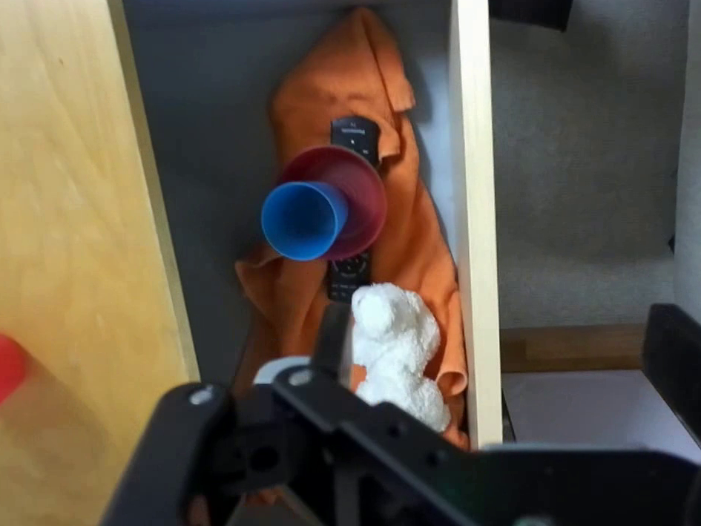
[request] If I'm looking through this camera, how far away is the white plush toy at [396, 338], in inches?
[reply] 23.5in
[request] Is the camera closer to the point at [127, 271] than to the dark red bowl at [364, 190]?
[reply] yes
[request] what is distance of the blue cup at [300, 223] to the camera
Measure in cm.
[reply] 58.3cm
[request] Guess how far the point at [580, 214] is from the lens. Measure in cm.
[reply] 116.7cm
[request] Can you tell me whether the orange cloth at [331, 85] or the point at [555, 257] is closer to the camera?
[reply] the orange cloth at [331, 85]
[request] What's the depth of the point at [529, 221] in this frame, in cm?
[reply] 118.7cm
